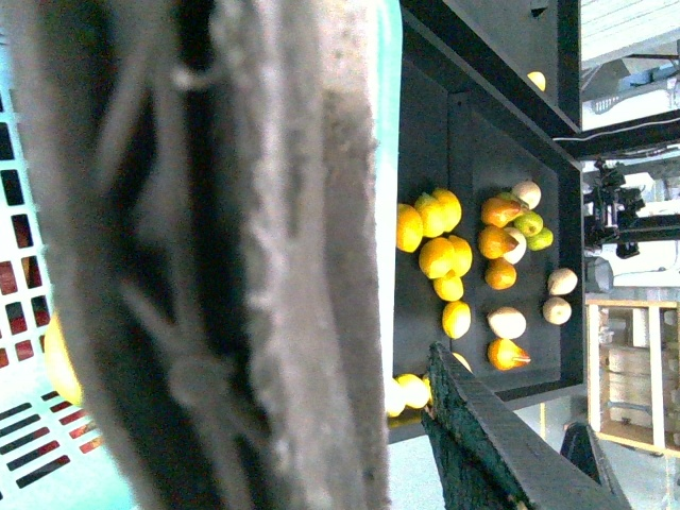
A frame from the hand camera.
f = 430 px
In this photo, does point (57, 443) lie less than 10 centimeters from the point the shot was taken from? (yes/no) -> no
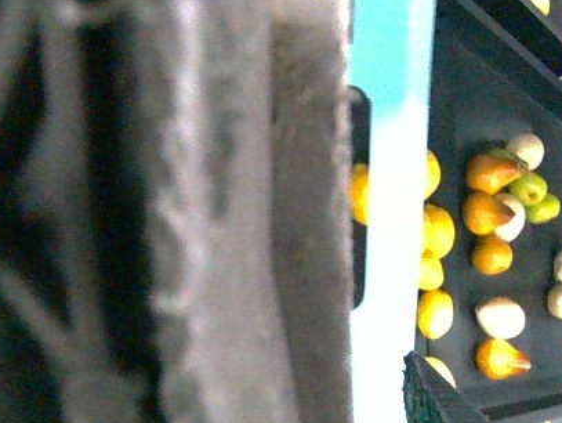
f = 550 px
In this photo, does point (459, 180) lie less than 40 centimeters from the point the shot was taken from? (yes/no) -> no
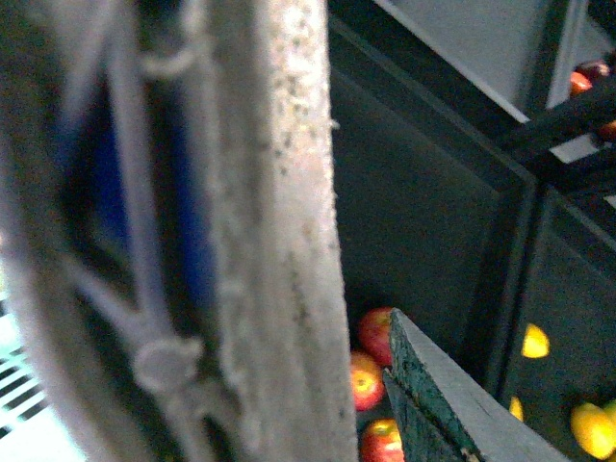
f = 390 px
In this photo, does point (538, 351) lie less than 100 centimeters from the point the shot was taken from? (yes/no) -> yes
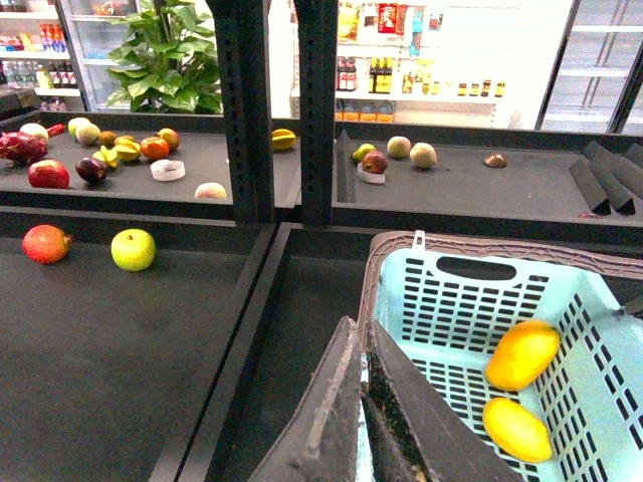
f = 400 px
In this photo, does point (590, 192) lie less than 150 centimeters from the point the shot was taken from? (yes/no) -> yes
